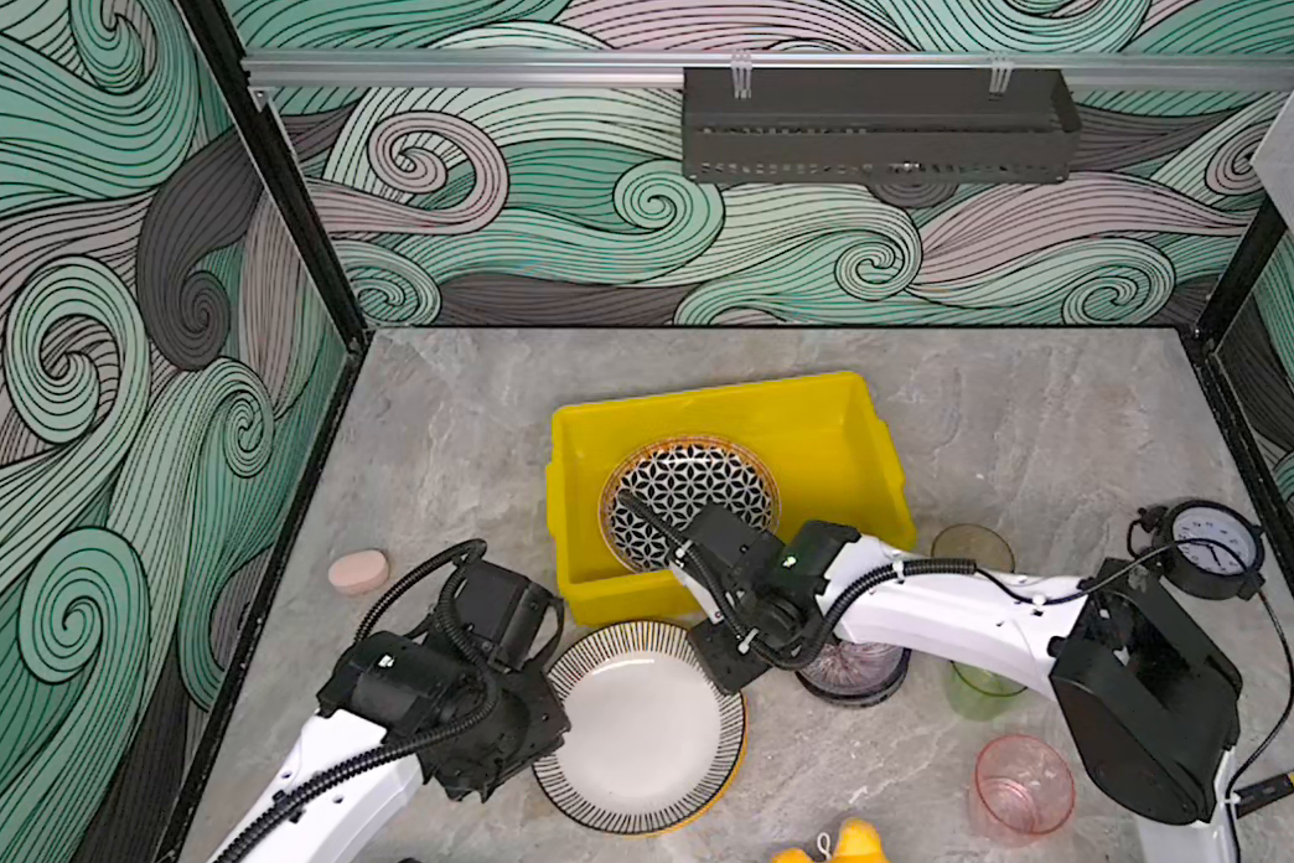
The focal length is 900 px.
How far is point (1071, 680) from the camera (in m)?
0.482
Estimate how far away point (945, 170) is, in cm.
92.7
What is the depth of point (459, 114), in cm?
103.3
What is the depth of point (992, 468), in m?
1.090
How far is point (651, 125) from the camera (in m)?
1.042
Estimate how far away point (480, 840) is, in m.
0.821
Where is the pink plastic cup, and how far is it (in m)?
(1020, 795), 0.837 m
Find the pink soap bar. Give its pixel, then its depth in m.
(346, 575), 0.979 m
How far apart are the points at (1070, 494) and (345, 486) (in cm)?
86.1
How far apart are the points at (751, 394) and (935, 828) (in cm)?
48.9
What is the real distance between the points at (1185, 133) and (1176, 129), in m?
0.014
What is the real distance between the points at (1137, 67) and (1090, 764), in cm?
76.4
